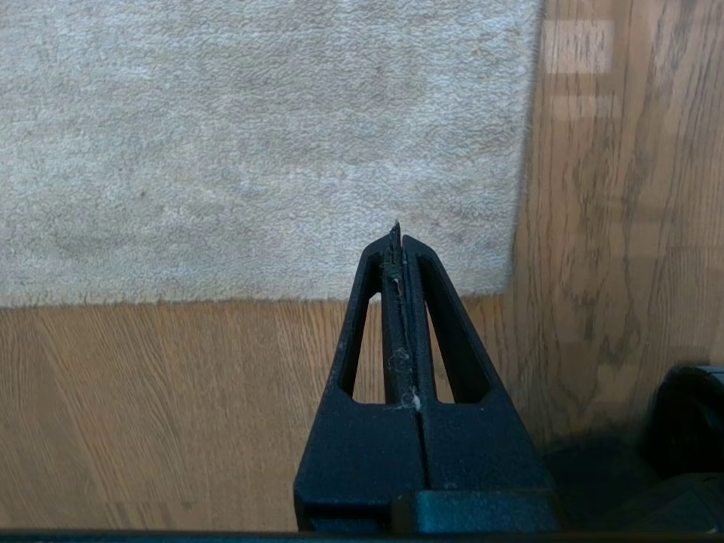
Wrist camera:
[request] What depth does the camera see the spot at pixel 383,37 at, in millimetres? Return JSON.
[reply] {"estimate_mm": 393}
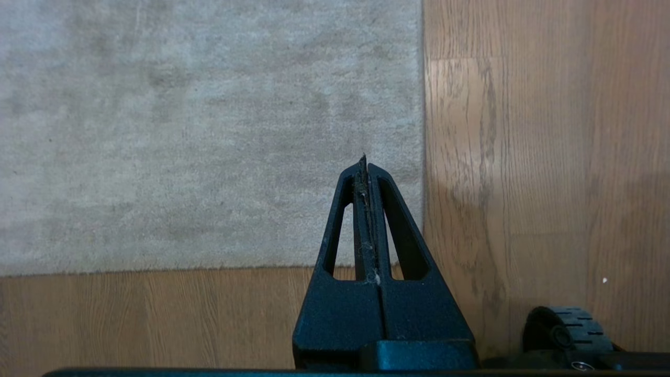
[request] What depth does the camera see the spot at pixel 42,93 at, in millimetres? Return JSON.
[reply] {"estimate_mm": 577}
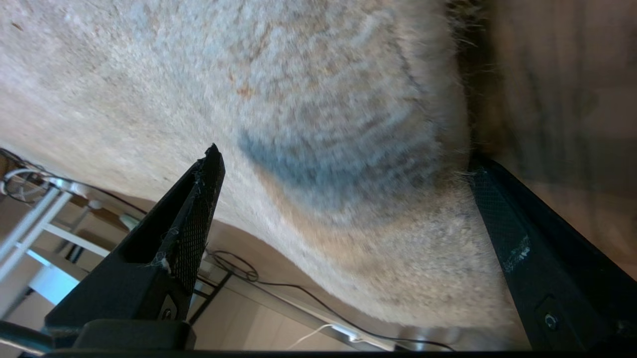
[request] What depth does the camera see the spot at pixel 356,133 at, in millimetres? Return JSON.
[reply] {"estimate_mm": 108}
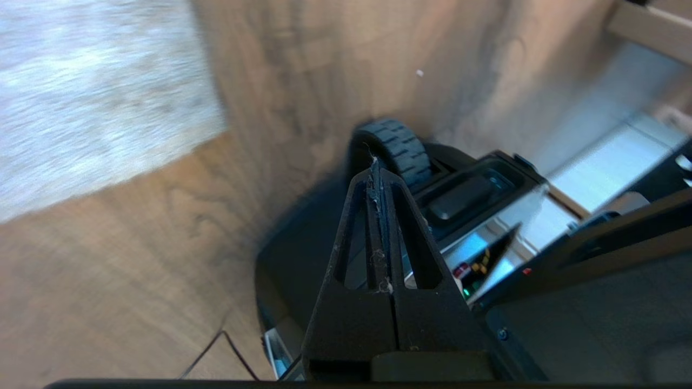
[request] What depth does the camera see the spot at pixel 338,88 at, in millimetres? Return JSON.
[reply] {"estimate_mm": 489}
